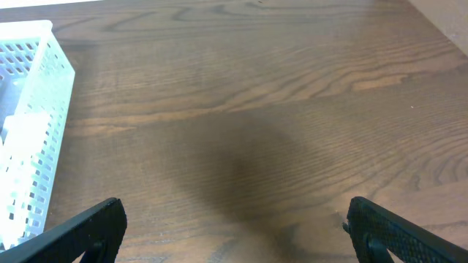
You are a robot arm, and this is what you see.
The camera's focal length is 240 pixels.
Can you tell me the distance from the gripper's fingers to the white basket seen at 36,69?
Distance is 32.3 cm.
